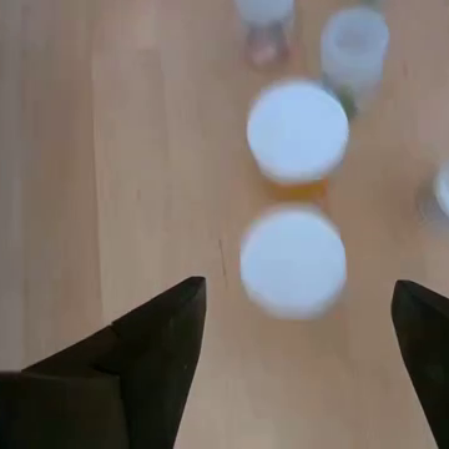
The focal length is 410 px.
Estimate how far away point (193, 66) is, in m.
0.273
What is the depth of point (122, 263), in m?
0.250
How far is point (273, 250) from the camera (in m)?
0.182
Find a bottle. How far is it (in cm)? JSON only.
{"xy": [294, 260], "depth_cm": 18.1}
